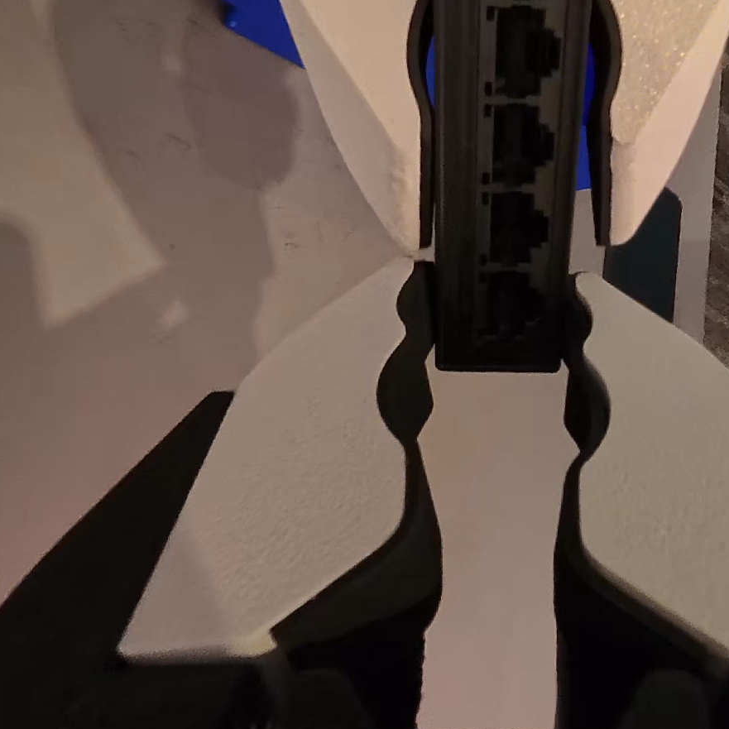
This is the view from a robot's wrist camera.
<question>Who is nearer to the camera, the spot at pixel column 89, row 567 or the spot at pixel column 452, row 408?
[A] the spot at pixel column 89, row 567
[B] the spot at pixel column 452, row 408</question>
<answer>A</answer>
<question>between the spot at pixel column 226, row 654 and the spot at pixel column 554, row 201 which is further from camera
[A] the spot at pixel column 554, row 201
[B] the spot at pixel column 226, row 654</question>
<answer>A</answer>
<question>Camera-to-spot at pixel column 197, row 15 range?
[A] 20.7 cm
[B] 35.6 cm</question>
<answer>B</answer>
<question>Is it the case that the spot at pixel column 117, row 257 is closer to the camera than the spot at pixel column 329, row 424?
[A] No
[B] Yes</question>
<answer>A</answer>
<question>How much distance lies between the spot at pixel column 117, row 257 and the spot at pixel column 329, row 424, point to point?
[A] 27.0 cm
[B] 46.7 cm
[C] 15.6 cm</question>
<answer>A</answer>
